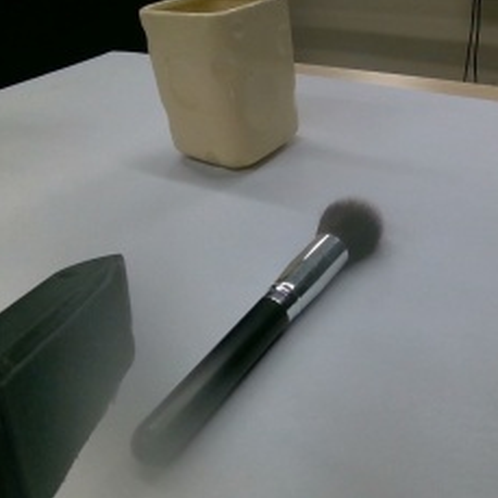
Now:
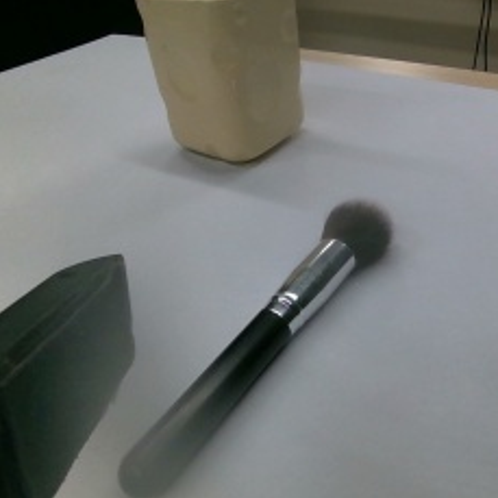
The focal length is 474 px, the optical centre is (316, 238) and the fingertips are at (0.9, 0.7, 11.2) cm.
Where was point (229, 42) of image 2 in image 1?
[228, 55]
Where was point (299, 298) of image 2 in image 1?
[295, 288]
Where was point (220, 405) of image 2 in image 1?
[223, 384]
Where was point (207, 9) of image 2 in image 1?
[207, 24]
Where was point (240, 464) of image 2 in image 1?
[242, 437]
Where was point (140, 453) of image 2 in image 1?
[151, 424]
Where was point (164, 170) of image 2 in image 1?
[165, 176]
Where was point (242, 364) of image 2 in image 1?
[243, 346]
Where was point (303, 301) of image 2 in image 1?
[299, 290]
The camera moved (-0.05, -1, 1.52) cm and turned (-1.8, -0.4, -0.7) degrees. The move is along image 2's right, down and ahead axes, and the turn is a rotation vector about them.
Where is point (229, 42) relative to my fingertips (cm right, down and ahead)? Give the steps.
Match in image 1: (228, 55)
Lens distortion: small
Corrected for the turn = (228, 55) rotated by (1.8, 0.4, 0.7) degrees = (233, 37)
Parallax in y = 37 - 42 = -5 px, too small to triangulate
Depth by eye ≈ 27.6 cm
Right of the camera = (x - centre x) × depth / focal length = (229 - 316) × 27.6 / 474 = -5.1 cm
Down from the camera = (y - centre y) × depth / focal length = (42 - 238) × 27.6 / 474 = -11.4 cm
Offset = (right, down, depth) - fingertips = (-5.1, -11.4, 27.6) - (0.9, 0.7, 11.2) = (-6.0, -12.1, 16.4) cm
Between the fingers? no
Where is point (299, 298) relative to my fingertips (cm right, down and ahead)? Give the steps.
Match in image 1: (295, 288)
Lens distortion: small
Corrected for the turn = (295, 288) rotated by (1.8, 0.4, 0.7) degrees = (298, 273)
Parallax in y = 273 - 298 = -25 px
Pixels from centre = 273 - 238 = 35 px
Depth = (focal length × move down - pixels from centre × move ahead) / parallax = (474 × (-1) - 35 × 1.52) / (-25) = (-474 - 53.2) / (-25) = -527.2 / (-25) = 21.1 cm
Right of the camera = (x - centre x) × depth / focal length = (299 - 316) × 21.1 / 474 = -0.8 cm
Down from the camera = (y - centre y) × depth / focal length = (298 - 238) × 21.1 / 474 = 2.7 cm
Offset = (right, down, depth) - fingertips = (-0.8, 2.7, 21.1) - (0.9, 0.7, 11.2) = (-1.7, 2.0, 9.9) cm
Between the fingers? no
